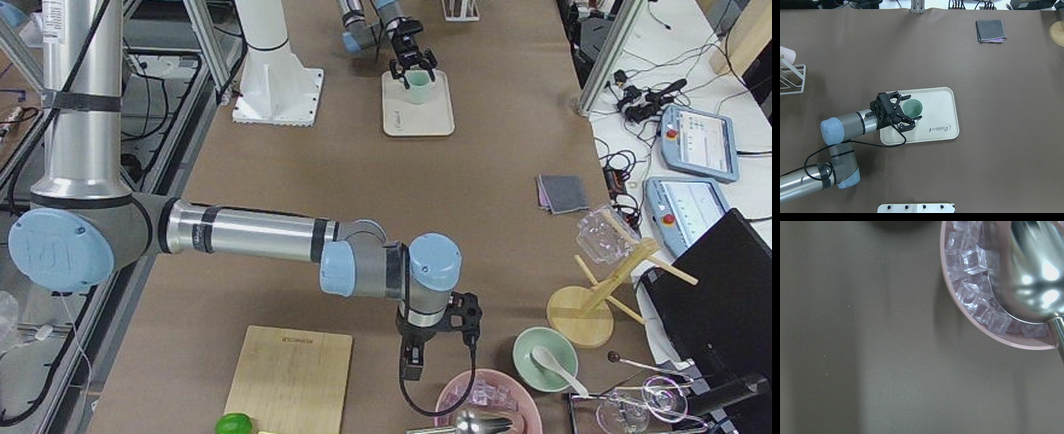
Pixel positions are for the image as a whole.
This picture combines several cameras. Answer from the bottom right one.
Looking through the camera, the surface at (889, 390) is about 28.9 centimeters away.
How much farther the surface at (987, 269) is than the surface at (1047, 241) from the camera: 3.1 centimeters.
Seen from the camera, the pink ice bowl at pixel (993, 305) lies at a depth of 22.6 centimeters.
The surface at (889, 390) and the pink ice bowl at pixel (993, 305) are 18.0 centimeters apart.
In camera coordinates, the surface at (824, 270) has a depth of 27.0 centimeters.
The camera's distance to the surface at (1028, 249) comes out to 19.8 centimeters.
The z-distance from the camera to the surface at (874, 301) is 27.9 centimeters.
